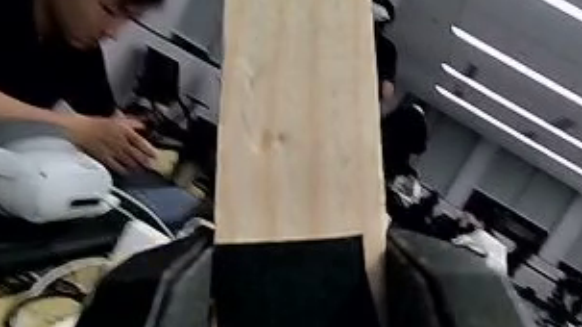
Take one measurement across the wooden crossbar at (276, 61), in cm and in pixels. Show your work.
Physical size ≈ 2.8 cm
Edges: (223, 63), (372, 58)
Apparent size = sqrt((372 - 223)^2 + (63 - 58)^2) = 149 px
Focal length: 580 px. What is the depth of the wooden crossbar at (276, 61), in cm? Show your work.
Depth = focal length * physical size / apparent size = 580 * 2.8 / 149 = 10.9 cm
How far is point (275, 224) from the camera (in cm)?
9.9
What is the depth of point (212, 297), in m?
0.10
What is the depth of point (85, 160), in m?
0.70
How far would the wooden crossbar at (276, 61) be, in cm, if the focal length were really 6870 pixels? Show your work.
Depth = focal length * physical size / apparent size = 6870 * 2.8 / 149 = 129.1 cm
